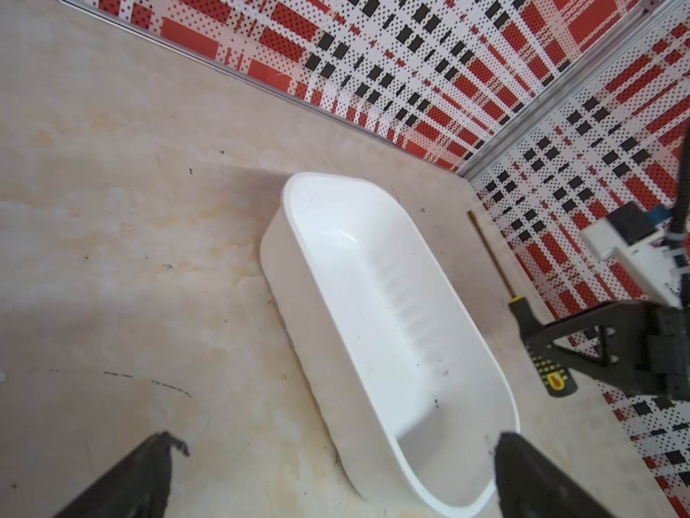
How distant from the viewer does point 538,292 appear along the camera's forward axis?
78.2 cm

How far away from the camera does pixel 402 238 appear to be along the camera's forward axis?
13.62 inches

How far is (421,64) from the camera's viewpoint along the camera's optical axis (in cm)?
57.1

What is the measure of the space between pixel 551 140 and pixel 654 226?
534 millimetres

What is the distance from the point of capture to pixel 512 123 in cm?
77.8

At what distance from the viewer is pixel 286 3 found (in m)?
0.416

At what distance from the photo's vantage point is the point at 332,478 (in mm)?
218

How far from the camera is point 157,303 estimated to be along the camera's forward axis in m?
0.204

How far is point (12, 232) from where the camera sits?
174mm

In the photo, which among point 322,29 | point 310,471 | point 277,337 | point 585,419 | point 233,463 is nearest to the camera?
point 233,463

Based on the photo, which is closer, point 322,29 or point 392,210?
point 392,210

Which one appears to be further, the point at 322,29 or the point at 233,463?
the point at 322,29

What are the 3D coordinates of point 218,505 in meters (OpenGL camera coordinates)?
(-0.065, -0.118, -0.171)

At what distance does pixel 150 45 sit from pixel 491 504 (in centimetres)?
50.7

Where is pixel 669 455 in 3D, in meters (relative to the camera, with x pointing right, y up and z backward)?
(0.549, -0.312, -0.596)

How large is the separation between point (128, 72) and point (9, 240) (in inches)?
7.51

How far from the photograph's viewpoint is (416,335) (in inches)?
13.38

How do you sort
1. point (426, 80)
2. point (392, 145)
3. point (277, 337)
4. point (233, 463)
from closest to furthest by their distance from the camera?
point (233, 463)
point (277, 337)
point (426, 80)
point (392, 145)

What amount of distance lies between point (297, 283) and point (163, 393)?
0.098 m

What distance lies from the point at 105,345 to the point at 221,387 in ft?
0.217

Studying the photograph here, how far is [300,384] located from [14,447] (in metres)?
0.147

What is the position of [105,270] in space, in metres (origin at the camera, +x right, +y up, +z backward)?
(-0.141, -0.006, -0.194)

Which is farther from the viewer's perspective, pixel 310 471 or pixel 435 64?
pixel 435 64
